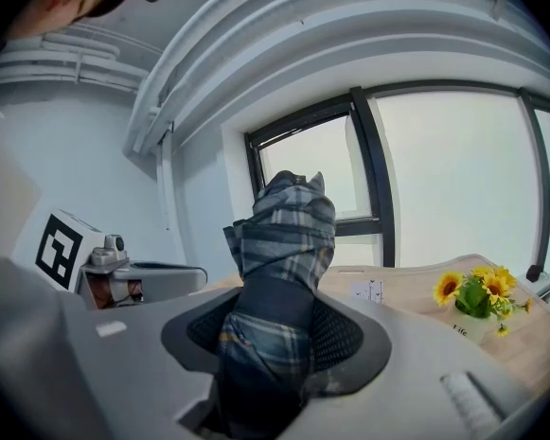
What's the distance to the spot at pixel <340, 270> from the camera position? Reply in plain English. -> 646 millimeters.
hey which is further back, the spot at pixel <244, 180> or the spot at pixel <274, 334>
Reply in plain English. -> The spot at pixel <244, 180> sits farther back.
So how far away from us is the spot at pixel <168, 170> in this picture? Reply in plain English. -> Roughly 1079 millimeters from the viewpoint.
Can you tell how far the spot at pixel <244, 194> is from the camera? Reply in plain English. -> It's roughly 1066 millimeters from the lens.
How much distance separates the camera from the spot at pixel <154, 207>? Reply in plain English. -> That's 1280 millimeters.
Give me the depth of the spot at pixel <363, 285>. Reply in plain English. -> The spot at pixel <363, 285> sits about 321 millimeters away.
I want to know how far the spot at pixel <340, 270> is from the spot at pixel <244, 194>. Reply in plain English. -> Around 823 millimeters.
